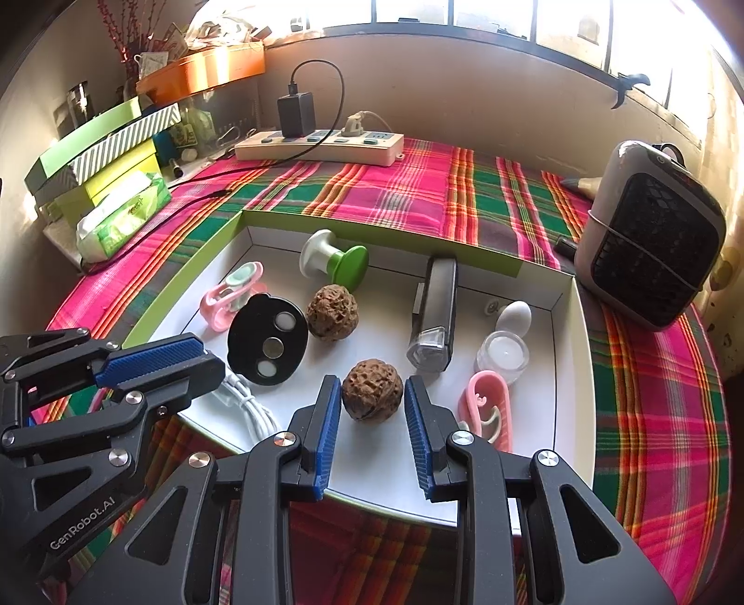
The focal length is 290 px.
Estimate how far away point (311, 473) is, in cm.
7.0
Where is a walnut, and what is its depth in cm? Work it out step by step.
Pixel: (331, 313)
Edges: (326, 286), (337, 339)
Apparent size = √((337 − 326)² + (339 − 286)²) = 54 px
Real size ≈ 2.8 cm
Depth = focal length × real size / apparent size = 290 × 2.8 / 54 = 15.0 cm
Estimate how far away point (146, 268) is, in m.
0.22
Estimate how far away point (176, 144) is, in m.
0.41
